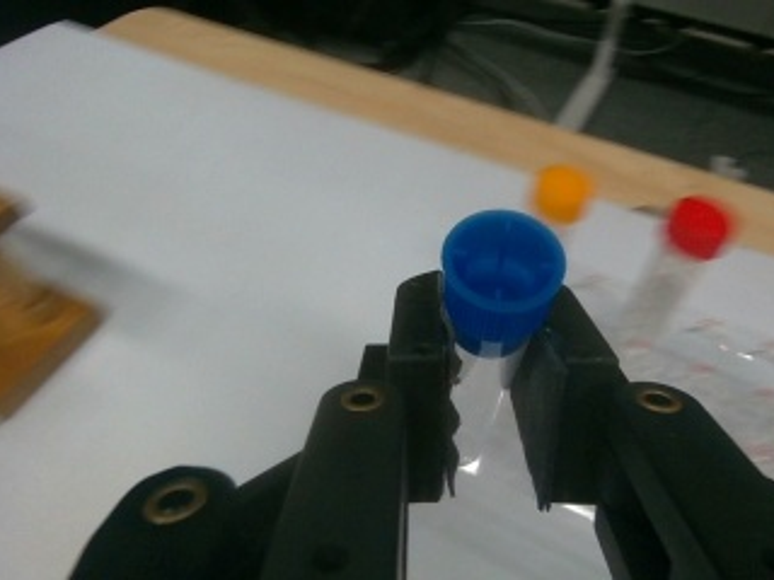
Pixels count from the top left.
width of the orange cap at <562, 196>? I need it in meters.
0.020 m
